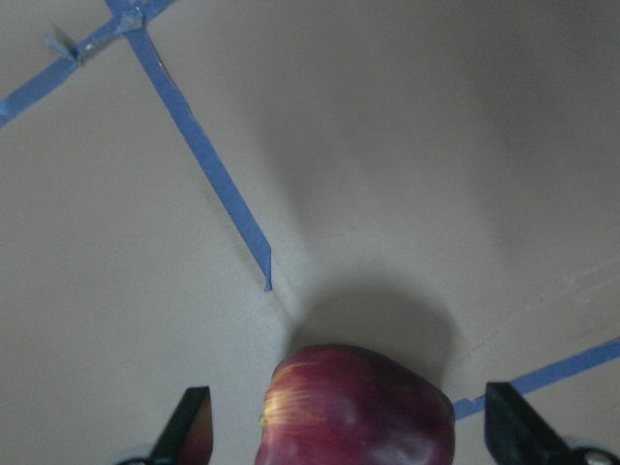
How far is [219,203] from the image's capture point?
0.21 meters

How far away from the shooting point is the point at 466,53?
185 millimetres

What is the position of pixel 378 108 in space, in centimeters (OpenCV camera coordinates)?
(2.9, -5.3, 19.4)

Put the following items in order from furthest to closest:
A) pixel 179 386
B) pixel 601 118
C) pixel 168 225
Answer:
pixel 179 386, pixel 168 225, pixel 601 118

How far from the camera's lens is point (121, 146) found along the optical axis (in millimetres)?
212

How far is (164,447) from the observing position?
11.1 cm

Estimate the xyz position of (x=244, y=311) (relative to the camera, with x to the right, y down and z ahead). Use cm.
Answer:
(-3.4, 3.9, 22.5)

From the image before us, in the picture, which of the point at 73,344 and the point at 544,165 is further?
the point at 73,344

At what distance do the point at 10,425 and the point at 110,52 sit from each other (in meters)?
0.22

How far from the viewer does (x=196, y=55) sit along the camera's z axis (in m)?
0.20

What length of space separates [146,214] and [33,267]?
0.07 metres

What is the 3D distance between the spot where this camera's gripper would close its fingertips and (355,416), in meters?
0.02

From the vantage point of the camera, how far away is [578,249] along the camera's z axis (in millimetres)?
199

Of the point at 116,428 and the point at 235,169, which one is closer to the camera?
the point at 235,169

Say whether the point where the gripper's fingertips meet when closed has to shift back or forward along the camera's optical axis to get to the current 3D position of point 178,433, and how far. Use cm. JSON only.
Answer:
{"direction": "back", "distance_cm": 4.4}

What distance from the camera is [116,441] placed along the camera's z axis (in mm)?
255

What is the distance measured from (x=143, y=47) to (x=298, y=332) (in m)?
0.15

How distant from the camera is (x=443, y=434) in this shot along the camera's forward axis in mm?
180

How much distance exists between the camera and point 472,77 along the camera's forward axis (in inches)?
7.36

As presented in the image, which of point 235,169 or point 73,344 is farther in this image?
point 73,344

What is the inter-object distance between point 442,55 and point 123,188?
15.6cm

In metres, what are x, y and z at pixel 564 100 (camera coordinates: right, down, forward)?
(0.104, -0.055, 0.185)

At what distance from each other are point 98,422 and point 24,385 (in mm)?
47

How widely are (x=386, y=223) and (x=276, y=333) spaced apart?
0.08 m

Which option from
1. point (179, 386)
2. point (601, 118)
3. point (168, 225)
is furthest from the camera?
point (179, 386)

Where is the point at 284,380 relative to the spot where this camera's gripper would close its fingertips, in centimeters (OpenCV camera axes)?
(-2.3, 0.3, 2.4)

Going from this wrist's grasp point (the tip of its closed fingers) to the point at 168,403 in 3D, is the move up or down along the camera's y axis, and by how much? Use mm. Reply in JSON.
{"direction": "down", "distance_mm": 35}
